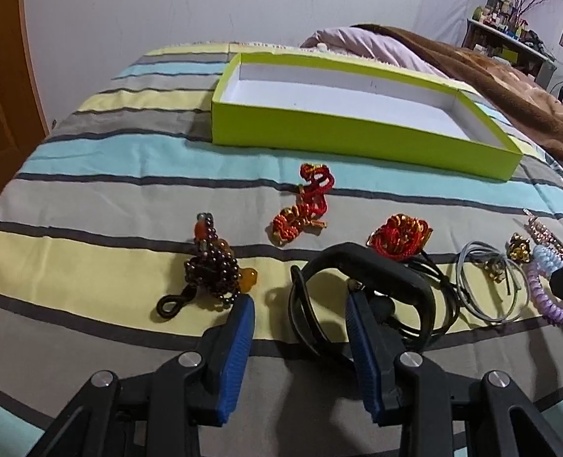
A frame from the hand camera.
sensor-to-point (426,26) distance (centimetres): 151.7
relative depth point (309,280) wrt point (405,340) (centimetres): 2.4
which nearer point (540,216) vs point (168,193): point (168,193)
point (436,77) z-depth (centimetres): 43.1
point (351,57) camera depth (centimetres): 42.6
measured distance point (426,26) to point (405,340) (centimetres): 217.3
